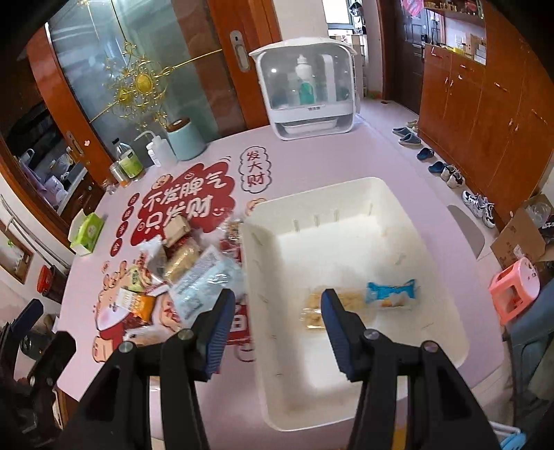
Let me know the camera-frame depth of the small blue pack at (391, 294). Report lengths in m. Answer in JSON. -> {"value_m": 0.266}
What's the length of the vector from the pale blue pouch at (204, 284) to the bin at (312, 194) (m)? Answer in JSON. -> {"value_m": 0.230}
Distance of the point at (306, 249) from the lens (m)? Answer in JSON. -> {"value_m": 0.365}
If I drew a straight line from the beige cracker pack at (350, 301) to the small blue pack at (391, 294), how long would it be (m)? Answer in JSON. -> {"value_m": 0.064}
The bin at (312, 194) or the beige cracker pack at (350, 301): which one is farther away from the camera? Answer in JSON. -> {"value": "bin"}
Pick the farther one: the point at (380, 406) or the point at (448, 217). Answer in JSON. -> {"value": "point at (448, 217)"}
